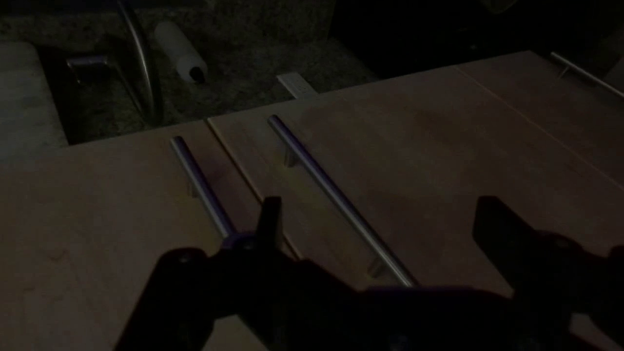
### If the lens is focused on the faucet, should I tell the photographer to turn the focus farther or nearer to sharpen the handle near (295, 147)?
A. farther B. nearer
B

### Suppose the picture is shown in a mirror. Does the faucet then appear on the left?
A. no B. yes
A

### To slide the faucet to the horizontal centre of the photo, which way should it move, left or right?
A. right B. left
A

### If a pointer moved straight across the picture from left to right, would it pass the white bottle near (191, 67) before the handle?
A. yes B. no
A

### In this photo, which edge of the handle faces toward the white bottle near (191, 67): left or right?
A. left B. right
A

